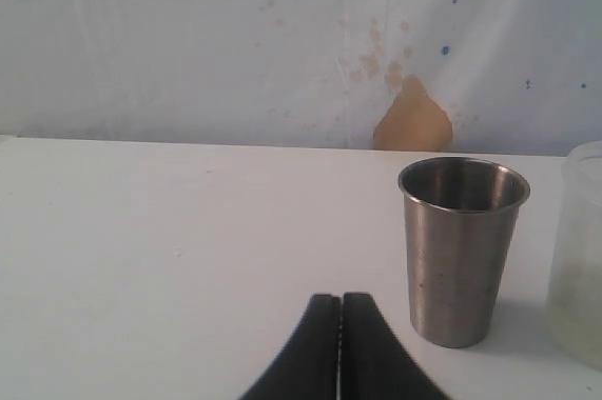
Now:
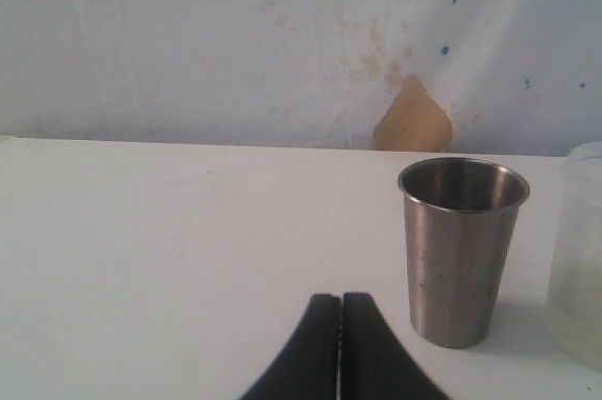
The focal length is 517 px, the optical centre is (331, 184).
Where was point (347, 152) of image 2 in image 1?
[347, 152]
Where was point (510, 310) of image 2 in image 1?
[511, 309]
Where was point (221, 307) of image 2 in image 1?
[221, 307]
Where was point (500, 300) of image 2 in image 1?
[500, 300]
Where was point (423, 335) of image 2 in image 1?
[423, 335]
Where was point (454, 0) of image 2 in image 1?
[455, 0]
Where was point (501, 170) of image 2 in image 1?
[501, 169]
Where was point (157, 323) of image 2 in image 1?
[156, 323]
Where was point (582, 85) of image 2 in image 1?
[583, 86]
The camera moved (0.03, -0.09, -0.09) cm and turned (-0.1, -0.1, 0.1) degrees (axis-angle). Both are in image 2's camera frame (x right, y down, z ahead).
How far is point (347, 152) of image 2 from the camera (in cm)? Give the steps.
Match in image 1: (347, 152)
Lens distortion: small
With the camera's turn undone = (347, 152) rotated by (0.1, 0.1, -0.1) degrees = (348, 151)
Parallax in x = 348 - 347 = 1 px, too small to triangulate
Depth ≈ 73.7 cm
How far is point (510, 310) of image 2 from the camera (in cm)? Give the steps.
Match in image 1: (511, 309)
Lens distortion: small
With the camera's turn undone = (511, 309) rotated by (0.1, 0.1, -0.1) degrees = (512, 308)
Parallax in x = 512 - 510 = 2 px, too small to triangulate
Depth ≈ 42.5 cm
